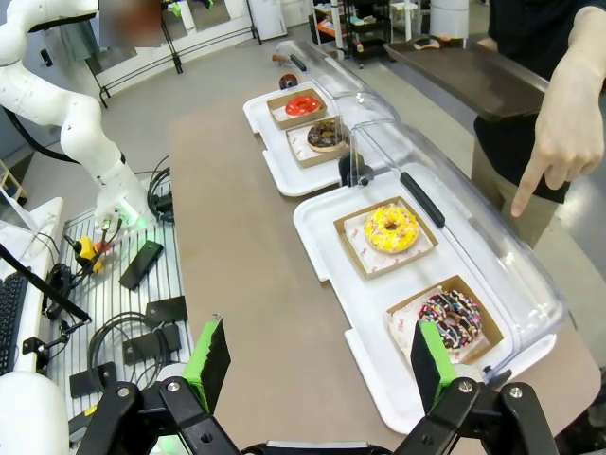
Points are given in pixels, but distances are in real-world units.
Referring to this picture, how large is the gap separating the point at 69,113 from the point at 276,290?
0.68 meters

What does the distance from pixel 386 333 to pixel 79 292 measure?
0.86 metres

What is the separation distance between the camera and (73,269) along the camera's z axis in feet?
2.89

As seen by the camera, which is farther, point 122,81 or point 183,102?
point 122,81

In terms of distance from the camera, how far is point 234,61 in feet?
10.78

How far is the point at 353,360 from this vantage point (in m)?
0.49

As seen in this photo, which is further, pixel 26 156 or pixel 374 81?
pixel 26 156

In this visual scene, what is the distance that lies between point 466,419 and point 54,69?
4.10 m

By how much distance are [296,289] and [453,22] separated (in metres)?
3.26

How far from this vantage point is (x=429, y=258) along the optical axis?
0.56 meters

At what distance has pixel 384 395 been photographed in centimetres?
42.4

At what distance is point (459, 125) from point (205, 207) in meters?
2.07

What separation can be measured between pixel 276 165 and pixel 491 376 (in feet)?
1.96

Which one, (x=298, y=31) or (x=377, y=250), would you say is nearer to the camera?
(x=377, y=250)

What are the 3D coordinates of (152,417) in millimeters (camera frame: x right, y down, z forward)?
(-48, 58, 92)

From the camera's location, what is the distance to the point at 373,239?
58.4cm

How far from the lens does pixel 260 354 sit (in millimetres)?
520

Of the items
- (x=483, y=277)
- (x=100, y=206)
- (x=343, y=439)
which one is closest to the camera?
(x=483, y=277)

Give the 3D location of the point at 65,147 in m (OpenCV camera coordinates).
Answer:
(-0.582, -0.216, 0.681)

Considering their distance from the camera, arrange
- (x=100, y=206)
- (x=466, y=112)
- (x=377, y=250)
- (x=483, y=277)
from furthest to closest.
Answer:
(x=466, y=112) > (x=100, y=206) > (x=377, y=250) > (x=483, y=277)

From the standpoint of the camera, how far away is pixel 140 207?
3.148 feet

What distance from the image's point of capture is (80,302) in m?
0.82

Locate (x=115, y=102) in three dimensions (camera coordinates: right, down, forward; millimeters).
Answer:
(-2153, -1516, 3312)
